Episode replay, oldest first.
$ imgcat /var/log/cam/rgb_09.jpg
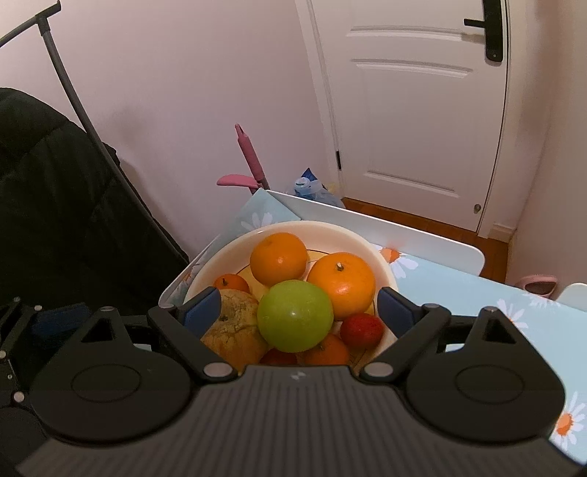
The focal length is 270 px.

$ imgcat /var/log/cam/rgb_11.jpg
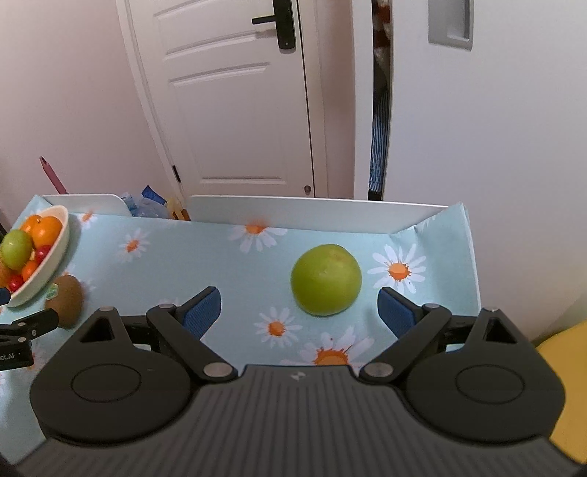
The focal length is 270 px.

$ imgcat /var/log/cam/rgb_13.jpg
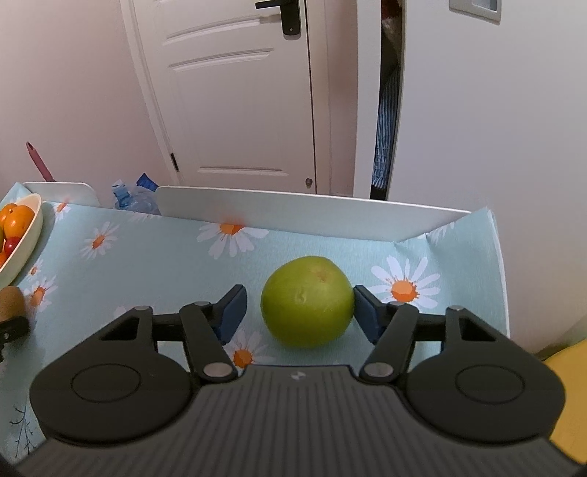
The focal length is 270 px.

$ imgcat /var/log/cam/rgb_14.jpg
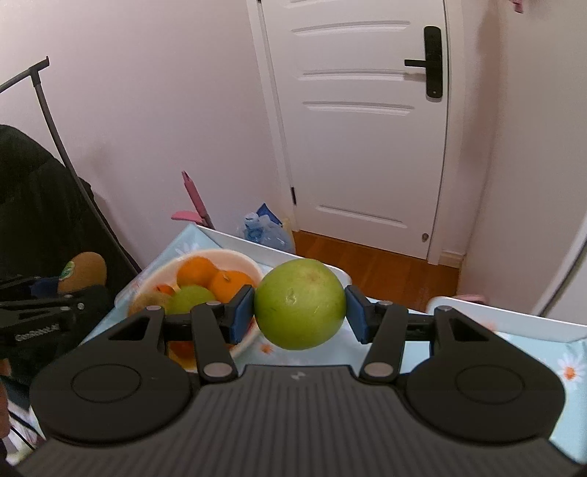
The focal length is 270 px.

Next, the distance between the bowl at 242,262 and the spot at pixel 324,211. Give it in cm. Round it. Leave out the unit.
116
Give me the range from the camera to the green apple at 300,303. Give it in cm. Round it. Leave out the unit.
12
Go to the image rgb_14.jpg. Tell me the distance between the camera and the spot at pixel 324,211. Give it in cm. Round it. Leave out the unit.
151
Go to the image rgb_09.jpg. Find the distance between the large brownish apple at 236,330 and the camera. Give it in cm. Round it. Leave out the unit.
19
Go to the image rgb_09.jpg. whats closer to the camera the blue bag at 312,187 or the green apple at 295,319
green apple
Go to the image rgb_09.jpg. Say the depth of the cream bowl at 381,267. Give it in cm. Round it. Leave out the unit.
24
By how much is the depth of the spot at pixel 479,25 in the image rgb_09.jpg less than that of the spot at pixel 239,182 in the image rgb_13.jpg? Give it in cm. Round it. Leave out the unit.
84
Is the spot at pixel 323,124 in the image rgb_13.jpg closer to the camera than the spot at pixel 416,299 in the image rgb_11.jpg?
no
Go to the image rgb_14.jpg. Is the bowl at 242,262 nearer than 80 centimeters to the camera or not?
yes
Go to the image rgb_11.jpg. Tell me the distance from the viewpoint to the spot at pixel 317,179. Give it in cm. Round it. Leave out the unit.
131
